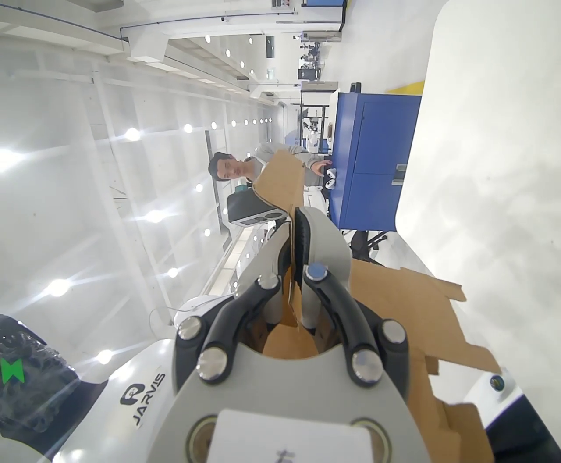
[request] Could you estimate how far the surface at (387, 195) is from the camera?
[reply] 98.3 cm
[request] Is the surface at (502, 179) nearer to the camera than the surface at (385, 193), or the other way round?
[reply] the surface at (502, 179)
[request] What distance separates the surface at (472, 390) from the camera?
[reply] 68.8 cm
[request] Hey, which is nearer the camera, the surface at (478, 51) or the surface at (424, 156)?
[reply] the surface at (478, 51)
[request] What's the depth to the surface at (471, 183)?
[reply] 38.2 cm
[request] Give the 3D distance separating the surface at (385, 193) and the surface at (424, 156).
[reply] 45.5 cm
